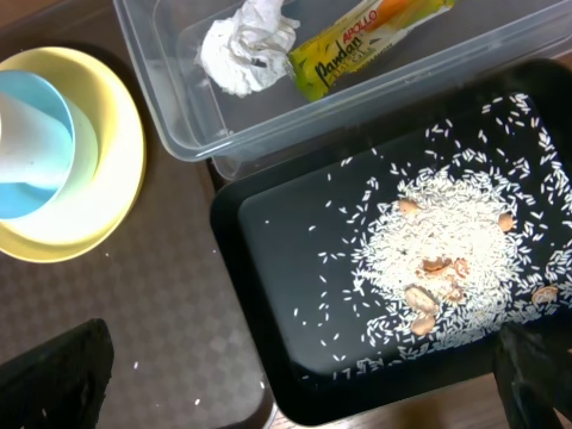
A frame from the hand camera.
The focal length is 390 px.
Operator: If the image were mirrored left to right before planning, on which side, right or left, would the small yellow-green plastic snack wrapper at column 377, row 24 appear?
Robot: left
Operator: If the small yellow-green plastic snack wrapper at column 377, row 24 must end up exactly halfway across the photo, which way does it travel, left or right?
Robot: left
